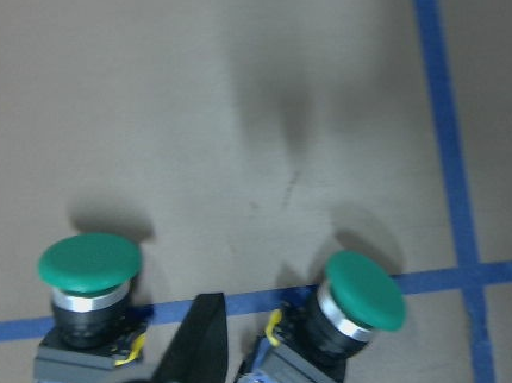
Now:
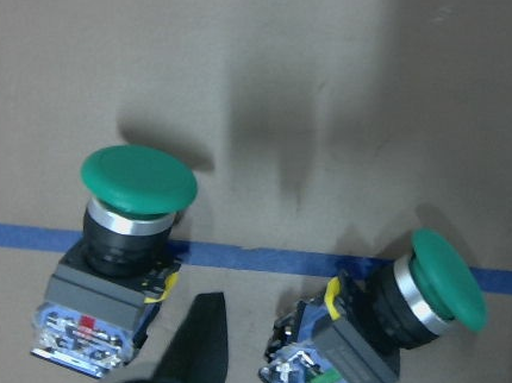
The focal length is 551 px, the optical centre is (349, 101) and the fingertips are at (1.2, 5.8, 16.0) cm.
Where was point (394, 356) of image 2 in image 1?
[339, 366]
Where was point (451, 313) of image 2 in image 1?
[368, 322]
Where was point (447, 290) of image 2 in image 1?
[359, 305]
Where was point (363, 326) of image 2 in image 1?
[303, 347]
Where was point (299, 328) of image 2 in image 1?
[254, 360]
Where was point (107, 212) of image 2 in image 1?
[67, 296]
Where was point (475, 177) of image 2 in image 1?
[378, 195]
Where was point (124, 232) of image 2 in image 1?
[84, 310]
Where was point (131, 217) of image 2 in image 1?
[88, 295]
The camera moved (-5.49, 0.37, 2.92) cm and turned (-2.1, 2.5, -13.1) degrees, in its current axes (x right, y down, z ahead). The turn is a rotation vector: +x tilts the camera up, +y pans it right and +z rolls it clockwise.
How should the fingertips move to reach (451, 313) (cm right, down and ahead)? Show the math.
In image 1: (368, 322)
Lens distortion: small
Corrected for the turn = (368, 322) rotated by (2.1, -2.5, 13.1) degrees = (296, 295)
Disparity in x = 296 - 451 = -155 px
Pixels from centre = 296 - 349 = -53 px
Depth = (focal length * move right - pixels from centre * move ahead) / disparity = (551 * (-5.49) - (-53) * 2.92) / (-155) = (-3024.99 - (-154.76)) / (-155) = -2870.23 / (-155) = 18.5 cm
Right of the camera = (x - centre x) * depth / focal length = (451 - 349) * 18.5 / 551 = 3.4 cm
Down from the camera = (y - centre y) * depth / focal length = (313 - 101) * 18.5 / 551 = 7.1 cm
Offset = (right, down, depth) - fingertips = (3.4, 7.1, 18.5) - (1.2, 5.8, 16.0) = (2.2, 1.3, 2.5) cm
Would closing now pinch that exact spot? no
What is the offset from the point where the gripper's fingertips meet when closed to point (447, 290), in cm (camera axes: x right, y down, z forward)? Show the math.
In image 1: (359, 305)
Lens distortion: small
Corrected for the turn = (359, 305) rotated by (2.1, -2.5, 13.1) degrees = (291, 277)
Disparity in x = 291 - 447 = -156 px
Pixels from centre = 291 - 349 = -58 px
Depth = (focal length * move right - pixels from centre * move ahead) / disparity = (551 * (-5.49) - (-58) * 2.92) / (-156) = (-3024.99 - (-169.36)) / (-156) = -2855.63 / (-156) = 18.3 cm
Right of the camera = (x - centre x) * depth / focal length = (447 - 349) * 18.3 / 551 = 3.3 cm
Down from the camera = (y - centre y) * depth / focal length = (290 - 101) * 18.3 / 551 = 6.3 cm
Offset = (right, down, depth) - fingertips = (3.3, 6.3, 18.3) - (1.2, 5.8, 16.0) = (2.1, 0.5, 2.3) cm
Would closing now pinch that exact spot? no
